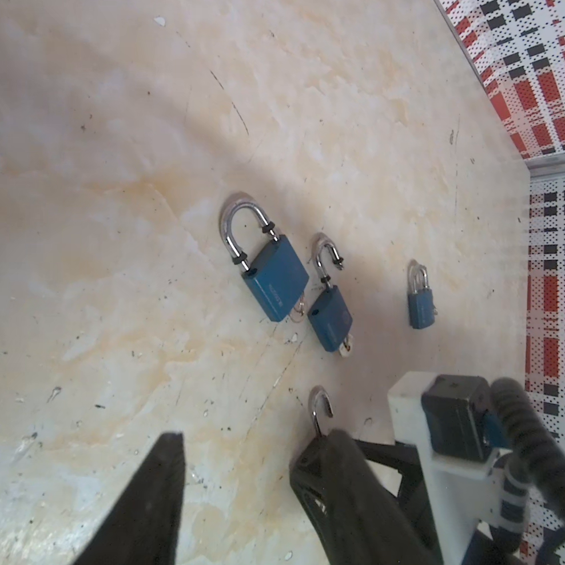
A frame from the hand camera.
Query: Tallying items from right to left across the image, does the silver shackle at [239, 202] get tallied before the dark grey padlock at [422, 304]?
(a) yes
(b) no
Result: (b) no
Query: With only the camera's flash lighting them and equally reflective surfaces, which should I tell someone will look dimmer, the dark grey padlock at [422, 304] or the silver shackle?
(a) the silver shackle
(b) the dark grey padlock
Result: (b) the dark grey padlock
Query: When rendering a z-buffer whose values increase with distance from the camera, which has the larger value, the dark grey padlock at [422, 304] or the silver shackle?
(a) the silver shackle
(b) the dark grey padlock
Result: (b) the dark grey padlock
Query: To slide the dark grey padlock at [422, 304] toward the silver shackle, which way should I push it, left or right, from the camera's view?
(a) left
(b) right
Result: (a) left
